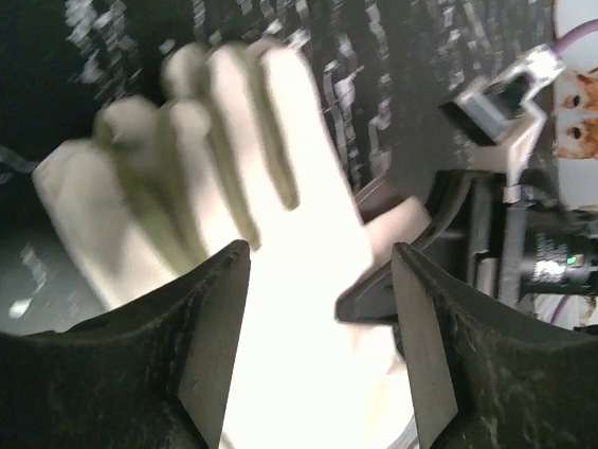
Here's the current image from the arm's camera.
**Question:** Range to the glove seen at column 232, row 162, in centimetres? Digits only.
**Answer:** 19.9

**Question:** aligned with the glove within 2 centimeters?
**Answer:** No.

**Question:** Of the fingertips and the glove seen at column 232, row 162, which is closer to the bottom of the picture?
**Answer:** The fingertips.

